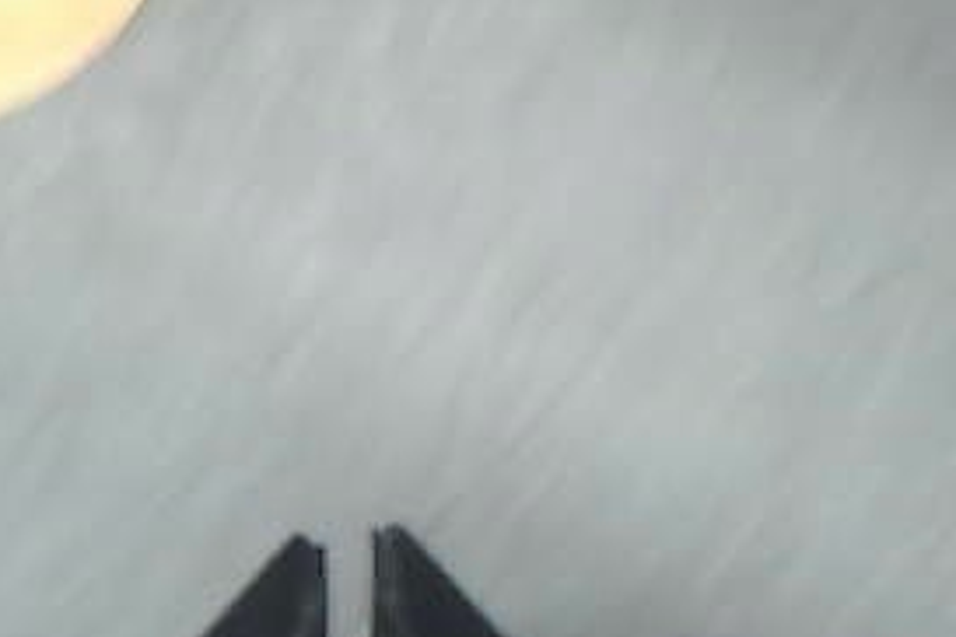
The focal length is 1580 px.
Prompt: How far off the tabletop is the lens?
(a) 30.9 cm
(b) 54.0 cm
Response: a

